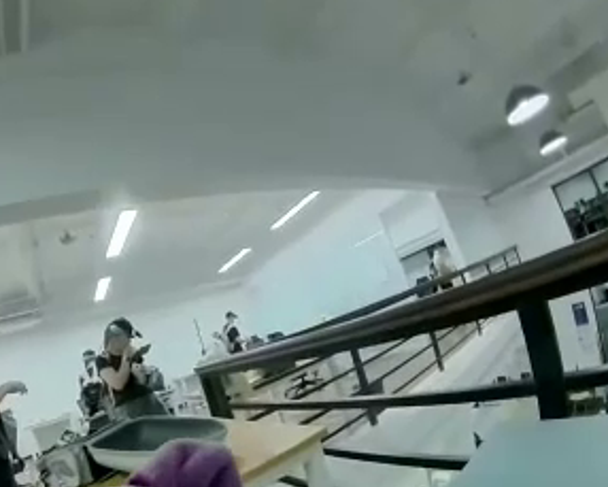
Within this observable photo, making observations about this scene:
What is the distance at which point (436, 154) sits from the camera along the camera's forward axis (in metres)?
4.857

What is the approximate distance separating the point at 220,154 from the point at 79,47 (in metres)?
1.372

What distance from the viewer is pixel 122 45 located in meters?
2.189

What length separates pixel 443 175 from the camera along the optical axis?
505.8 cm

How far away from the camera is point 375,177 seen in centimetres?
382.6

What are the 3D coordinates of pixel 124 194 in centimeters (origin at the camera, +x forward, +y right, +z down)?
(182.4, -108.0, -35.8)

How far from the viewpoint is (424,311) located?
0.810 meters

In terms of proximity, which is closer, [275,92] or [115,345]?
[115,345]

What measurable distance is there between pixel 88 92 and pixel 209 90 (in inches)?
38.40

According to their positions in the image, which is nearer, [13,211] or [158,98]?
[13,211]

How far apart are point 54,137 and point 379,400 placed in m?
2.181

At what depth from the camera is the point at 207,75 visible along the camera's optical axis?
8.511 ft

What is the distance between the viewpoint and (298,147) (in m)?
3.056

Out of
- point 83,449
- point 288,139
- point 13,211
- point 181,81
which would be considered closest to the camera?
point 83,449

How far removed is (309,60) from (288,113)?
29.84 inches

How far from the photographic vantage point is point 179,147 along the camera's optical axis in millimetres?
2195

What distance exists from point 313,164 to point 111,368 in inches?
98.41

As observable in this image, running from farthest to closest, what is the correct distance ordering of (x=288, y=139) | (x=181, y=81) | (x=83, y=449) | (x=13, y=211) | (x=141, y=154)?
(x=288, y=139)
(x=181, y=81)
(x=141, y=154)
(x=13, y=211)
(x=83, y=449)

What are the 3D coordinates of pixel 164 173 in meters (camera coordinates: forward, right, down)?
(2.026, -0.877, -0.501)

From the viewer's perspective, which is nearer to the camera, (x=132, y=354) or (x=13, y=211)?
(x=13, y=211)

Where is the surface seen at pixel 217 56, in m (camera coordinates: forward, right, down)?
(2.713, -0.619, -1.665)

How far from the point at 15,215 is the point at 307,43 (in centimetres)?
318.6

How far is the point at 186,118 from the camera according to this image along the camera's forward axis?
7.631ft
